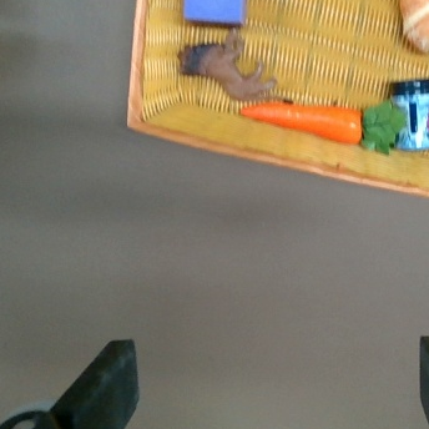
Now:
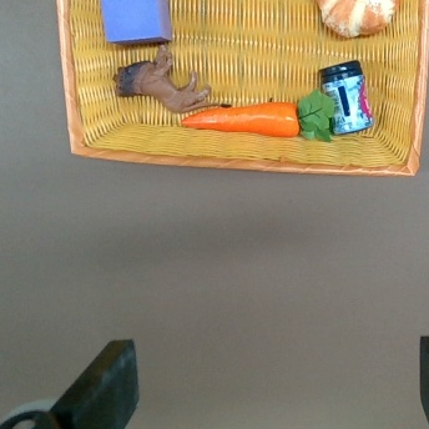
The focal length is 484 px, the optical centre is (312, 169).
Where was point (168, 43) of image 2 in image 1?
[240, 27]
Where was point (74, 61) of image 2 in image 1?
[145, 32]
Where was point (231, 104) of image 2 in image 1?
[293, 100]
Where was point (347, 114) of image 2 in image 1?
[413, 131]
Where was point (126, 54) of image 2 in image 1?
[195, 31]
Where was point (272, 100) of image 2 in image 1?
[336, 103]
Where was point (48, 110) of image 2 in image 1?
[103, 75]
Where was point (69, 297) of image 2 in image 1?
[92, 268]
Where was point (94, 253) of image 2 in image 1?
[126, 229]
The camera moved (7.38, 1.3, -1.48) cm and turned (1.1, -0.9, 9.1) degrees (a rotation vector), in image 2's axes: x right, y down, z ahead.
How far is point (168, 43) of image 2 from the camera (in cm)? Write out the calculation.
Same point in image 1: (240, 27)
Lens distortion: small
With the camera's turn undone = (240, 27) rotated by (-1.1, 0.9, -9.1) degrees = (227, 50)
Shift in x = 227 - 168 = 59 px
Pixels from centre = 227 - 312 = -85 px
Depth = (focal length * move right - pixels from centre * move ahead) / shift = (484 * 7.38 - (-85) * (-1.48)) / 59 = (3571.92 - 125.8) / 59 = 3446.12 / 59 = 58.4 cm
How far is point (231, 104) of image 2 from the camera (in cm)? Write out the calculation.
Same point in image 1: (293, 100)
Lens distortion: small
With the camera's turn undone = (293, 100) rotated by (-1.1, 0.9, -9.1) degrees = (291, 113)
Shift in x = 291 - 231 = 60 px
Pixels from centre = 291 - 312 = -21 px
Depth = (focal length * move right - pixels from centre * move ahead) / shift = (484 * 7.38 - (-21) * (-1.48)) / 60 = (3571.92 - 31.08) / 60 = 3540.84 / 60 = 59.0 cm
